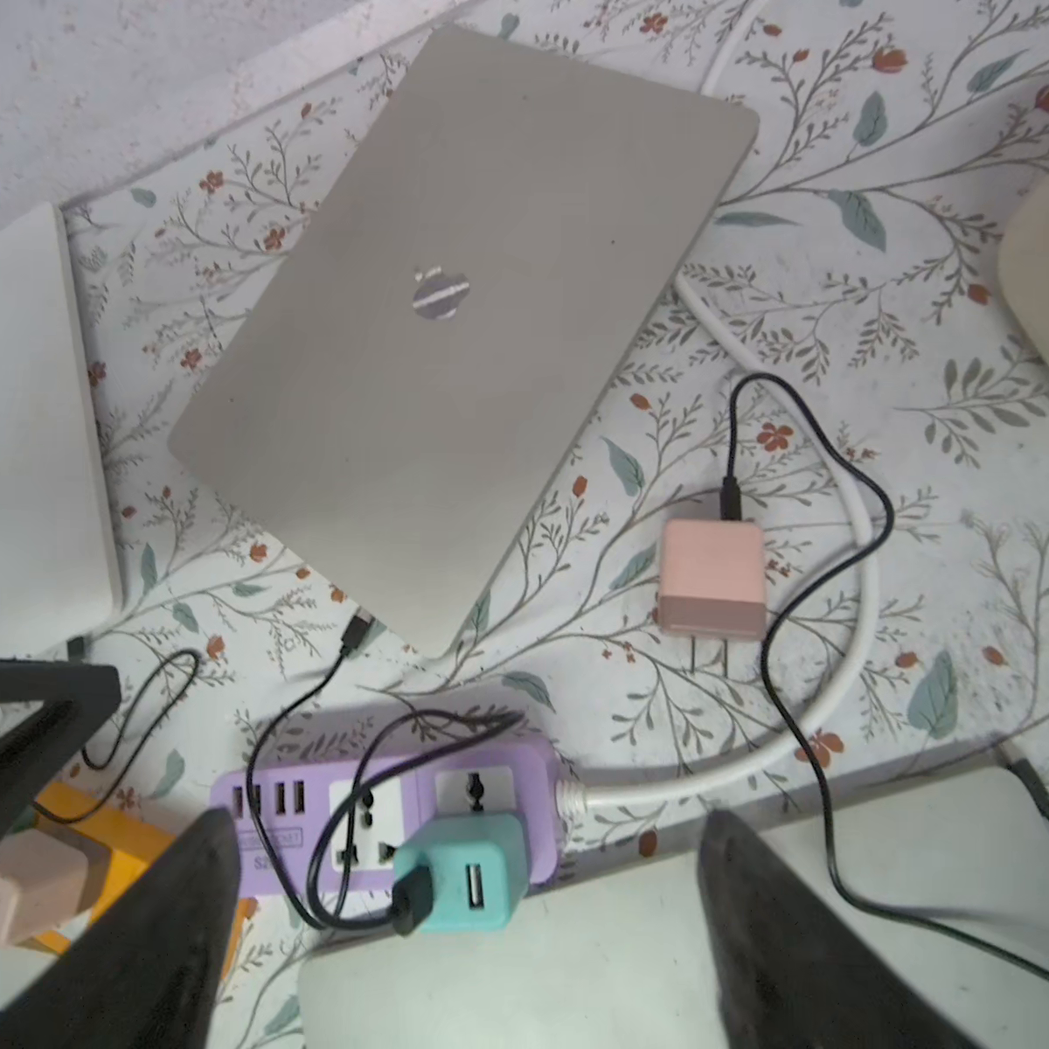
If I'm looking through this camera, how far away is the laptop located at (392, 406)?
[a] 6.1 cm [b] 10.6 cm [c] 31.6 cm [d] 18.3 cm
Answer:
[c]
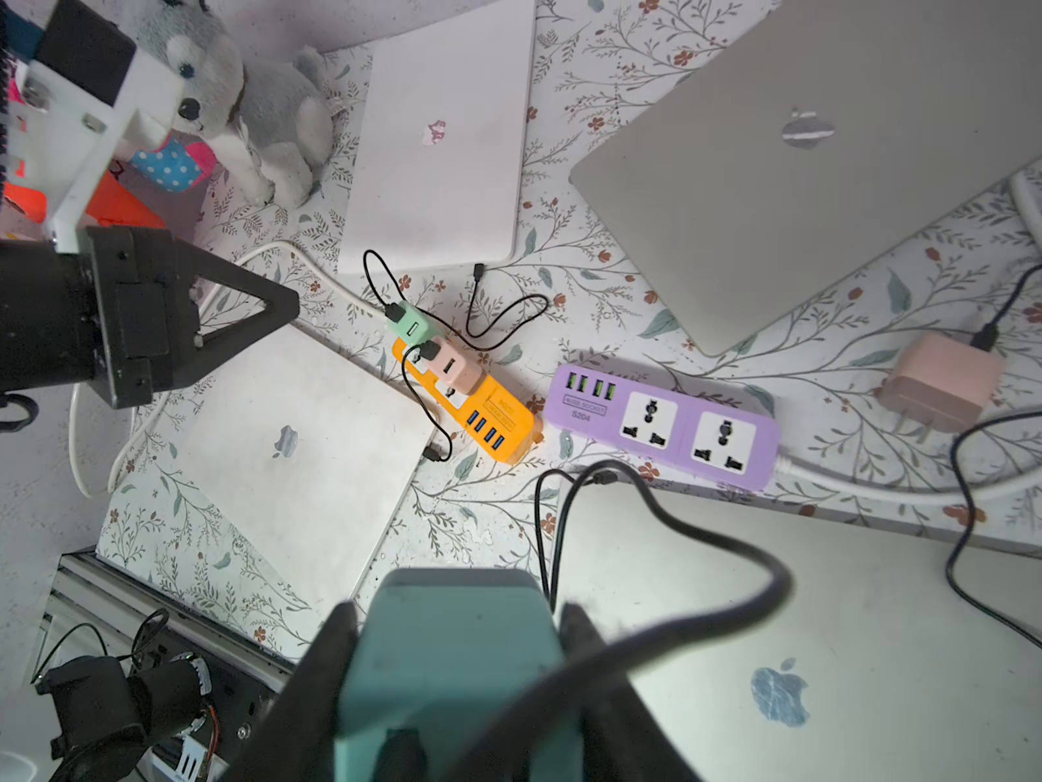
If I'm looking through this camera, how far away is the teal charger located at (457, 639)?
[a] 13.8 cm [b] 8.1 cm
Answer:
[b]
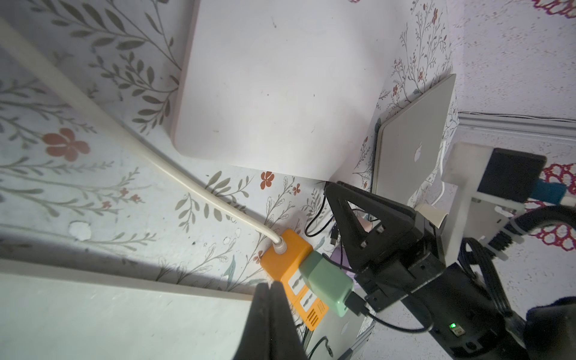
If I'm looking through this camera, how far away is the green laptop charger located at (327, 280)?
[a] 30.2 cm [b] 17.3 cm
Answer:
[b]
